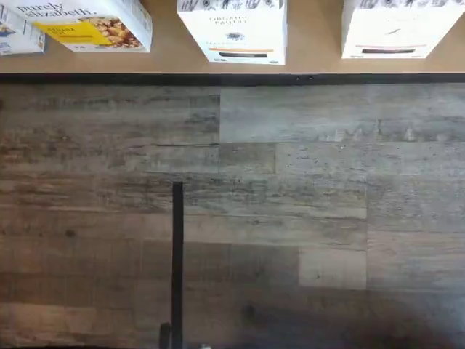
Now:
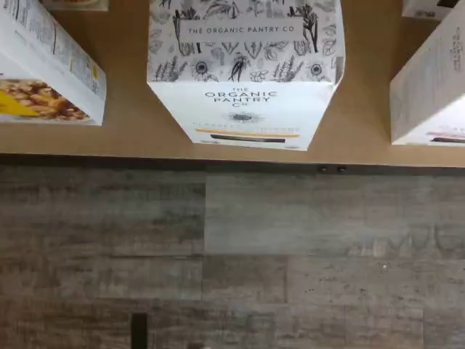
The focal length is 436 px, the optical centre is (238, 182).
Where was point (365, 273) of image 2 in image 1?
[329, 152]
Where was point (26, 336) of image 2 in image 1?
[104, 197]
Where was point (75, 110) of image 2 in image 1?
[134, 39]
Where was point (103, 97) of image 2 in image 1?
[150, 32]
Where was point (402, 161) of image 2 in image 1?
[349, 70]
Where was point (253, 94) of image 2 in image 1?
[236, 17]
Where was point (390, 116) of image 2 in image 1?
[341, 39]
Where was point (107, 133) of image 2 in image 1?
[153, 58]
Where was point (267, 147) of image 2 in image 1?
[258, 62]
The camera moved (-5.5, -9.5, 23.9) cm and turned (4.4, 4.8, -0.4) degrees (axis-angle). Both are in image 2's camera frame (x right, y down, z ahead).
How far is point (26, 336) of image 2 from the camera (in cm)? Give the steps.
Match in image 1: (104, 197)
Lens distortion: small
Corrected for the turn = (104, 197) rotated by (-4.4, -4.8, 0.4) degrees = (62, 231)
Shift in y = 231 - 336 = -105 px
Pixels from centre = 231 - 182 = 49 px
Depth = (focal length * move down - pixels from centre * move ahead) / shift = (436 * (-9.5) - 49 * 23.9) / (-105) = (-4142 - 1171.1) / (-105) = -5313.1 / (-105) = 50.6 cm
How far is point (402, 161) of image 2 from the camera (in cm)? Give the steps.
Match in image 1: (349, 70)
Lens distortion: small
Corrected for the turn = (349, 70) rotated by (-4.4, -4.8, 0.4) degrees = (310, 107)
Shift in x = 310 - 402 = -92 px
Pixels from centre = 310 - 238 = 72 px
Depth = (focal length * move right - pixels from centre * move ahead) / shift = (436 * (-5.5) - 72 * 23.9) / (-92) = (-2398 - 1720.8) / (-92) = -4118.8 / (-92) = 44.8 cm
